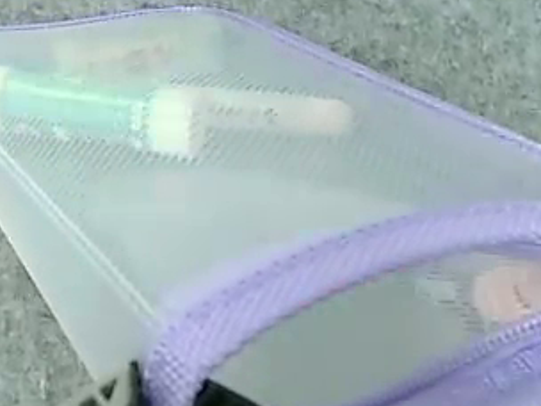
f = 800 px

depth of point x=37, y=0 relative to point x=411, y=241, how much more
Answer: 17.0 centimeters
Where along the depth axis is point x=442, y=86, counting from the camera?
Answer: 34.6 centimeters
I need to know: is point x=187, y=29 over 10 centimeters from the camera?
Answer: yes
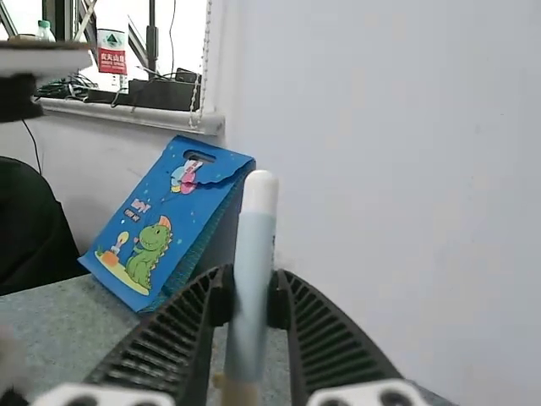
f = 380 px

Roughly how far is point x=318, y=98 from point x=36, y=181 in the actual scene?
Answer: 58.1 centimeters
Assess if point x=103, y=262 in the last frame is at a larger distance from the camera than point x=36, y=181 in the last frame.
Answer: no
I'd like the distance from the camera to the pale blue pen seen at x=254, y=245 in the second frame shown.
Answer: 12.4 centimeters
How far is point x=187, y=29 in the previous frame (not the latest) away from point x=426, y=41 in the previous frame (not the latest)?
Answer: 10.4 centimeters
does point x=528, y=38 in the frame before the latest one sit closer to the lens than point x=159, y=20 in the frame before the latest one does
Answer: no
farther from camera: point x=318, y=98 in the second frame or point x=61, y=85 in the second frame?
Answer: point x=61, y=85 in the second frame
